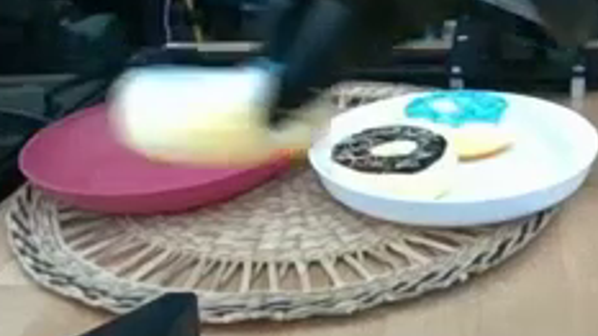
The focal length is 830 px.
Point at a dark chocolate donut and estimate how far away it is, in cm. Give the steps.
Pixel: (355, 155)
Edges: (332, 150), (445, 150)
Size in pixels = 445 − 332 = 113 px
Physical size ≈ 7.4 cm
Depth = focal length × physical size ÷ size in pixels = 830 × 7.4 ÷ 113 = 54.4 cm
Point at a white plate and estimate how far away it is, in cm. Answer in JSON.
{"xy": [509, 183], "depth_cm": 50.9}
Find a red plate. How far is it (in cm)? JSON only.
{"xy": [103, 162], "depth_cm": 59.0}
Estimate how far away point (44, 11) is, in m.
2.774
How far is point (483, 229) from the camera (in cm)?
49.4
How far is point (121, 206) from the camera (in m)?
0.511
